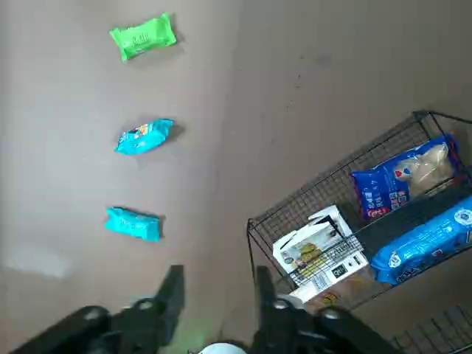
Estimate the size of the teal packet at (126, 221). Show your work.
Actual size ≈ 11.6 cm
Endpoints: (108, 217), (158, 230)
Size in pixels = √((158 - 108)² + (230 - 217)²) = 52 px
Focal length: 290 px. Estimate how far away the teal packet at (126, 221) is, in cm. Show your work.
Distance = focal length · actual size / size in pixels = 290 · 11.6 / 52 = 64.7 cm
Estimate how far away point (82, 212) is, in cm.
66.9
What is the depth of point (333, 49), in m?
0.538
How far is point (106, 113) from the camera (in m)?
0.616
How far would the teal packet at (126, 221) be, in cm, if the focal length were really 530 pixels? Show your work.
Distance = focal length · actual size / size in pixels = 530 · 11.6 / 52 = 118.2 cm
